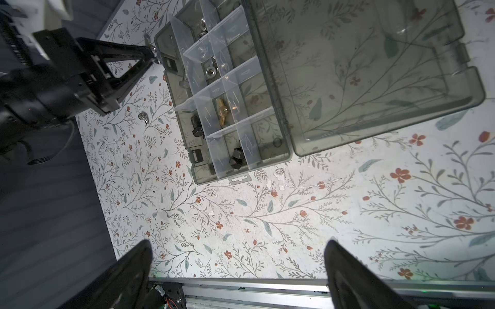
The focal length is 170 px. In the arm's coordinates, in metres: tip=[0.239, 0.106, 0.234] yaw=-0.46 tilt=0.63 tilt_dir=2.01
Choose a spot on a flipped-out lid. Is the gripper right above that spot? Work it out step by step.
Flipped-out lid: pixel (365, 67)
Spot straight below the gripper: (303, 170)
Offset right in the image ≈ 0.076 m
Offset up in the image ≈ 0.141 m
Image right, in the arm's axes = (cos(yaw), sin(yaw)) = (cos(-0.46), sin(-0.46)) = (0.896, -0.444)
Image up, in the arm's axes = (-sin(yaw), cos(yaw)) = (0.444, 0.896)
Move = offset right · image right + offset up · image up = 0.076 · (0.896, -0.444) + 0.141 · (0.444, 0.896) = (0.131, 0.093) m
New position = tip + move = (0.239, 0.106) + (0.131, 0.093) = (0.370, 0.199) m
Distance to move = √(0.131² + 0.093²) = 0.161 m
Lined up (within 0.02 m)? 0.161 ≥ 0.02, so no
